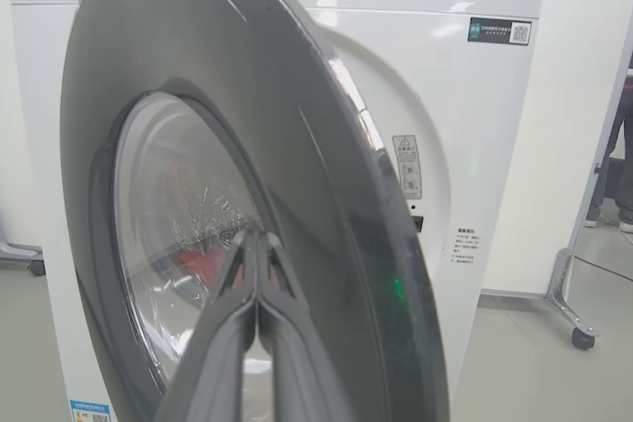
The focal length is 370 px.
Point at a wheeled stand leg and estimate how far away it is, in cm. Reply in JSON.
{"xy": [584, 334], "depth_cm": 96.3}
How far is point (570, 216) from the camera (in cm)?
102.0
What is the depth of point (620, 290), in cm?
130.1
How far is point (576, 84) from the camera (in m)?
0.90
